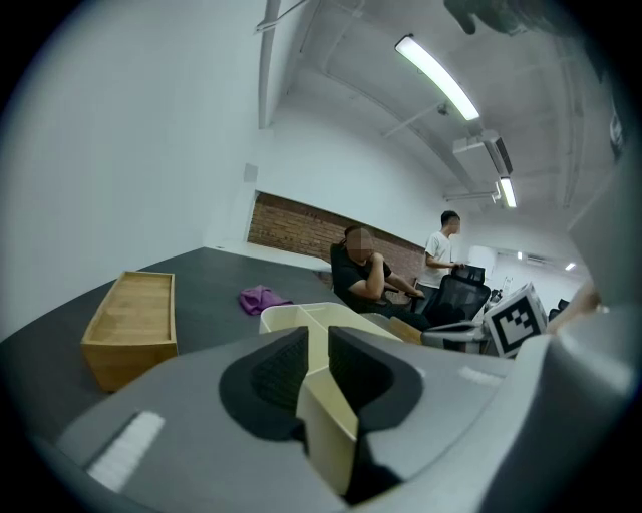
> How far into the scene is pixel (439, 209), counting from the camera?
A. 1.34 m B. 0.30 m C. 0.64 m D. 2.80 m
D
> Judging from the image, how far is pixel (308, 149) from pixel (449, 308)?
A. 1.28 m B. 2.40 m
B
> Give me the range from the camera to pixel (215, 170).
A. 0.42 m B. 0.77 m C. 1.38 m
B
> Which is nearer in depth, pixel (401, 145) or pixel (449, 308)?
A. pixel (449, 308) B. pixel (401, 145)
A
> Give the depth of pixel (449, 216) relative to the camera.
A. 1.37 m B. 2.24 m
A
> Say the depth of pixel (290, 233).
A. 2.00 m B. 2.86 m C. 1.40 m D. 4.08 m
A
